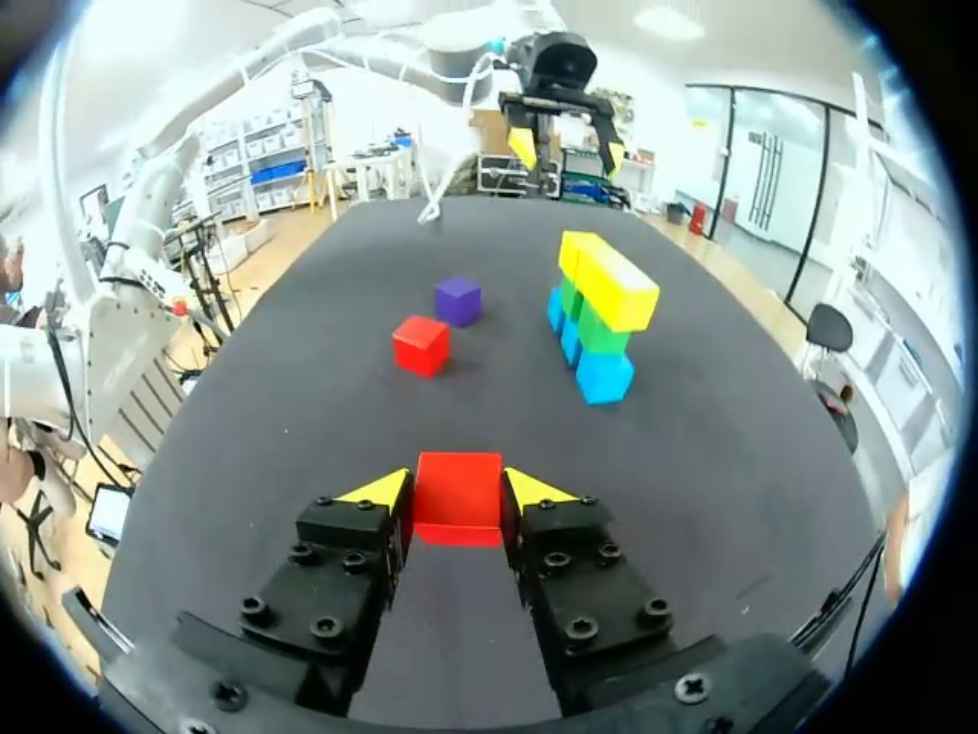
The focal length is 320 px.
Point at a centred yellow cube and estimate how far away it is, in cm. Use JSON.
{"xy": [619, 291], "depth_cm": 17.4}
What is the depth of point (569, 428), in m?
0.203
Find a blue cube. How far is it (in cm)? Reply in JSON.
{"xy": [605, 375], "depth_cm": 20.7}
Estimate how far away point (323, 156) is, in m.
3.287
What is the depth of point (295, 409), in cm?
21.0
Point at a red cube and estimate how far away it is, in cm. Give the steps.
Pixel: (419, 337)
Endpoints: (420, 317), (420, 375)
Size in the image = 375 - 317 = 58 px
Physical size ≈ 4.4 cm
Depth = focal length * physical size / size in the image = 320 * 4.4 / 58 = 24.3 cm
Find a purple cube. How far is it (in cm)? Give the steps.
Pixel: (456, 294)
Endpoints: (458, 277), (458, 326)
Size in the image = 326 - 277 = 49 px
Physical size ≈ 4.5 cm
Depth = focal length * physical size / size in the image = 320 * 4.5 / 49 = 29.4 cm
